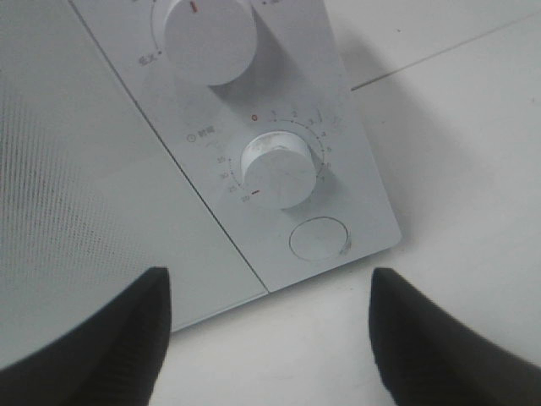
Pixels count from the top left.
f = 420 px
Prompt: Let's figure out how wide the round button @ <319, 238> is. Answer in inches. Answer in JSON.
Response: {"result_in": 1.4}

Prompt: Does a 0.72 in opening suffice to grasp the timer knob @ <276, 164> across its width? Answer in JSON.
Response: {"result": false}

